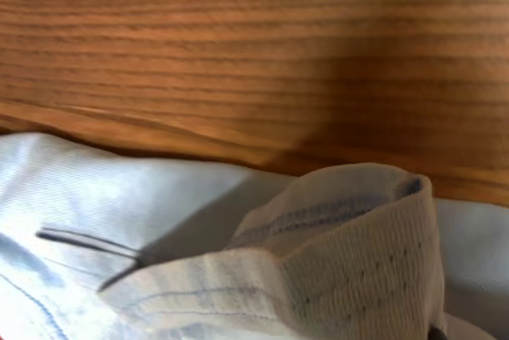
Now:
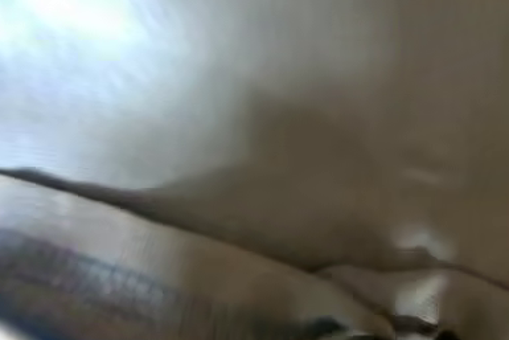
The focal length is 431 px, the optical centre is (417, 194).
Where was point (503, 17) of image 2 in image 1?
[438, 207]
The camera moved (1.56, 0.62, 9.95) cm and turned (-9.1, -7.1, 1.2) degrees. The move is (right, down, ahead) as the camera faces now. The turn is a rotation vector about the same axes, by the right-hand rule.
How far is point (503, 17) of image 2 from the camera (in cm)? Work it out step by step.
Match in image 1: (438, 207)
Lens distortion: small
With the camera's turn undone = (438, 207) rotated by (9.1, 7.1, -1.2) degrees = (492, 137)
Disparity in y = 137 - 17 = 120 px
Pixels from centre = 137 - 194 = -57 px
Depth = (focal length * move down - pixels from centre * move ahead) / disparity = (431 * 0.62 - (-57) * 9.95) / 120 = (267.22 - (-567.15)) / 120 = 834.37 / 120 = 7.0 cm
